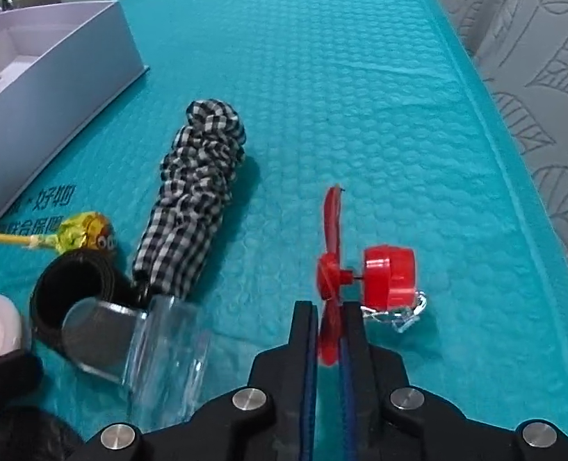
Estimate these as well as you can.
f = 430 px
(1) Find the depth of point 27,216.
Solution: Roughly 21.2cm
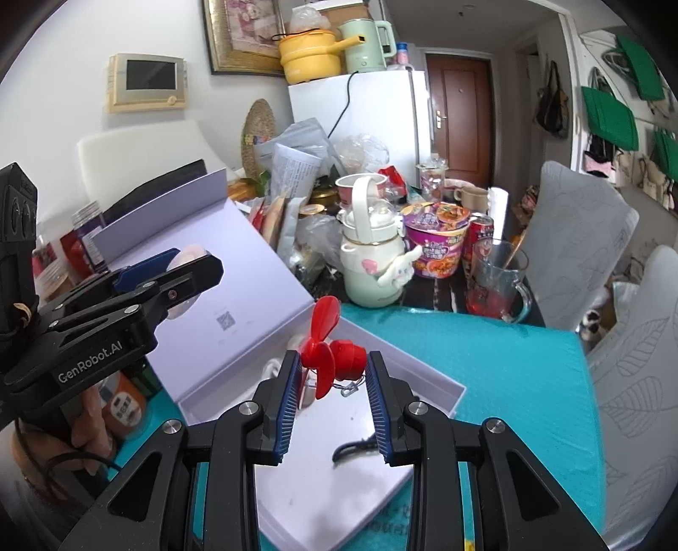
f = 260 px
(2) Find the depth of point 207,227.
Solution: Roughly 34.1cm
